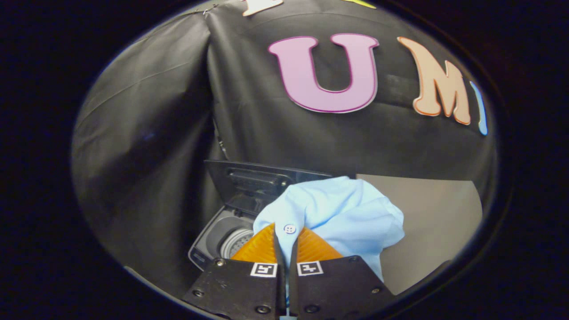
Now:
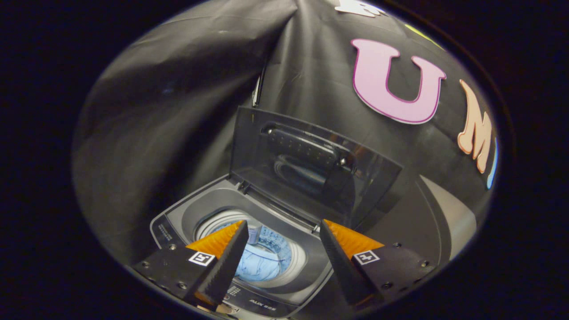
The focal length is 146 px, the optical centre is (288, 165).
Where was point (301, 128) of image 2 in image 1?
[247, 168]
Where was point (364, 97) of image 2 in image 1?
[302, 103]
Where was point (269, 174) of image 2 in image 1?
[248, 200]
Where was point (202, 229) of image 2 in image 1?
[223, 248]
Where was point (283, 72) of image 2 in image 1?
[225, 109]
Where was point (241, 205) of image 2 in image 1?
[241, 224]
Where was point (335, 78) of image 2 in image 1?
[270, 95]
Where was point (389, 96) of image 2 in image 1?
[323, 92]
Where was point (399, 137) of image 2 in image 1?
[351, 128]
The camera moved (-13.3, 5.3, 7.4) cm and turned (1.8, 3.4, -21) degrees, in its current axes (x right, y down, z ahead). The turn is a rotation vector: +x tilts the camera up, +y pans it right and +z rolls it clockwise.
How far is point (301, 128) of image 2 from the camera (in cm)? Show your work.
In image 1: (247, 168)
Lens distortion: too large to triangulate
Depth ≈ 24.4 cm
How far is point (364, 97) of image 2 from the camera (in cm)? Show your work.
In image 1: (302, 103)
Lens distortion: too large to triangulate
Depth ≈ 34.3 cm
